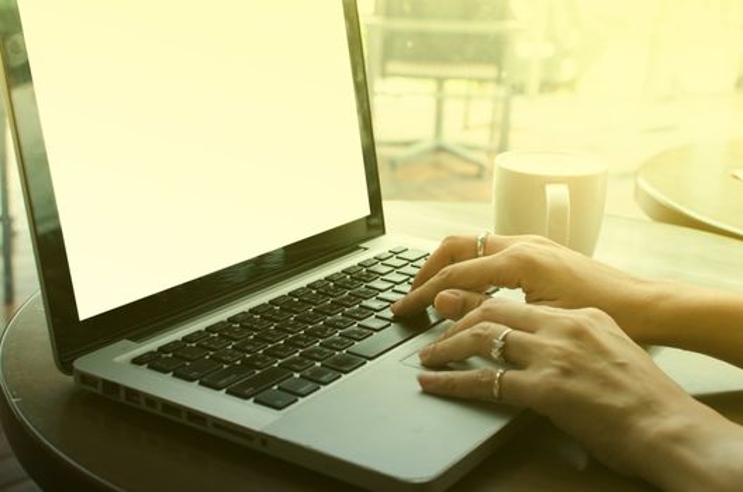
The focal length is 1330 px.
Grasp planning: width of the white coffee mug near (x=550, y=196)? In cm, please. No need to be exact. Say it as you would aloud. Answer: ten centimetres
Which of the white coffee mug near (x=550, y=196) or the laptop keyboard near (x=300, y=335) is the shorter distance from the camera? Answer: the laptop keyboard
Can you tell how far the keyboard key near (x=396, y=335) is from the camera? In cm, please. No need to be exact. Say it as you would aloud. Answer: ninety-four centimetres
